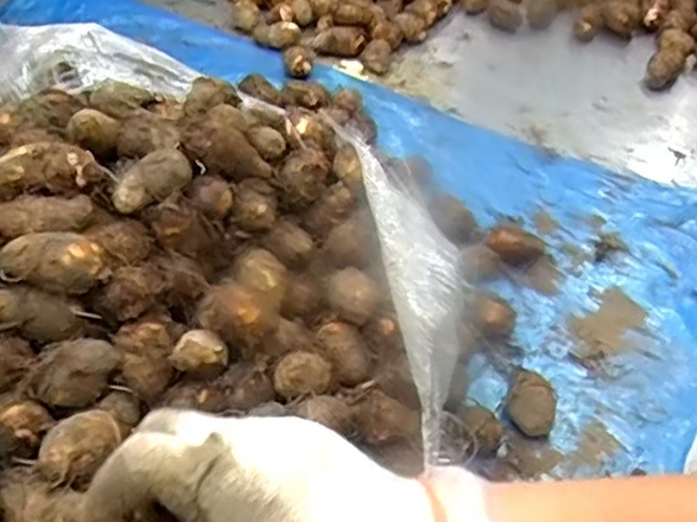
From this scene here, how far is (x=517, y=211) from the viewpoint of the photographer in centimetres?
74.8

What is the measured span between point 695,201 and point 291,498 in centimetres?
62.0

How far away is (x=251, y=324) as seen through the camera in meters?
0.48

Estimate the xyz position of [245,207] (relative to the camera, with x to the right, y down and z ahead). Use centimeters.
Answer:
(-7.7, -4.0, 54.0)

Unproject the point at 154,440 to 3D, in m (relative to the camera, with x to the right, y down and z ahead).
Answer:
(-0.070, 0.065, 0.263)

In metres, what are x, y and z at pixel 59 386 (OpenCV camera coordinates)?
(-0.167, 0.073, 0.426)

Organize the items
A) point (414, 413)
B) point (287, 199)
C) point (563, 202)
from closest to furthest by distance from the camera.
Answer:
point (414, 413)
point (287, 199)
point (563, 202)

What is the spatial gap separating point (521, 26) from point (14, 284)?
73.8 cm

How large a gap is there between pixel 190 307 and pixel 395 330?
0.15 m

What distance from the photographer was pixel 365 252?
0.54 metres

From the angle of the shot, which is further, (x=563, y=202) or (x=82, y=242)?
(x=563, y=202)

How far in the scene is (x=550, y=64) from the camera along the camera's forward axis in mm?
890

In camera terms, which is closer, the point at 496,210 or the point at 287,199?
the point at 287,199

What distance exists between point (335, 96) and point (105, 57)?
303mm

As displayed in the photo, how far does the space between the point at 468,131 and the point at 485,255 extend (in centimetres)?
20.7

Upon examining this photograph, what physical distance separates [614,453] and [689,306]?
172mm

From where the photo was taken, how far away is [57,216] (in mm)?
458

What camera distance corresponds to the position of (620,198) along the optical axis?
2.439 feet

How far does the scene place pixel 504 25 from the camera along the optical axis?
948mm

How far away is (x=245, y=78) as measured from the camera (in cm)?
84.4

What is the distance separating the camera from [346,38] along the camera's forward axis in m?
0.91

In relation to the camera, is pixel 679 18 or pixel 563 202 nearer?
pixel 563 202

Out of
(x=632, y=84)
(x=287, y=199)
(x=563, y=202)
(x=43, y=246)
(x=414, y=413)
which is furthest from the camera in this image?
(x=632, y=84)
